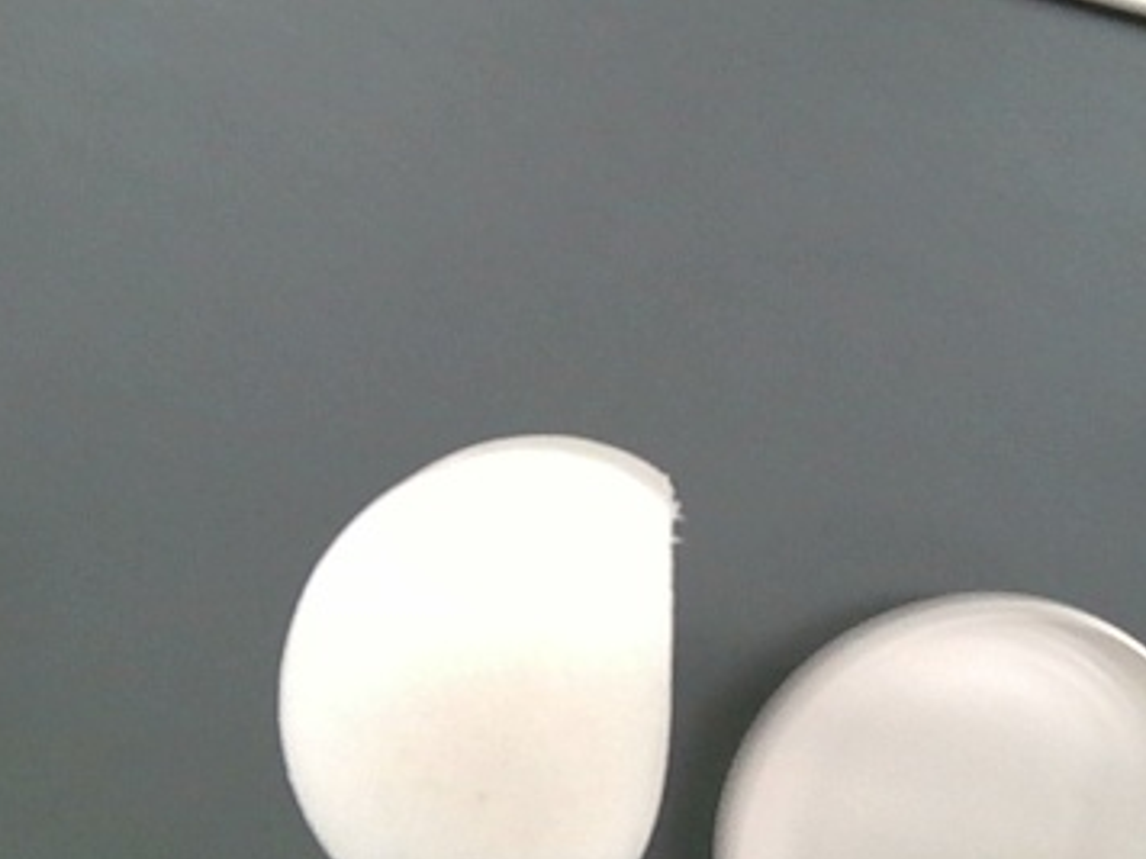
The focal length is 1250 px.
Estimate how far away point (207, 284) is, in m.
0.44
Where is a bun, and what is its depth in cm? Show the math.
Location: (484, 702)
Opposite edges: (283, 734), (666, 740)
Size in pixels = √((666 − 283)² + (740 − 734)²) = 383 px
Physical size ≈ 4.7 cm
Depth = focal length × physical size / size in pixels = 1250 × 4.7 / 383 = 15.3 cm
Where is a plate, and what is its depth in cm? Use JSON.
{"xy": [973, 828], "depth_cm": 49.9}
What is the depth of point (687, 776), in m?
0.49
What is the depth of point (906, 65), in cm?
45.0
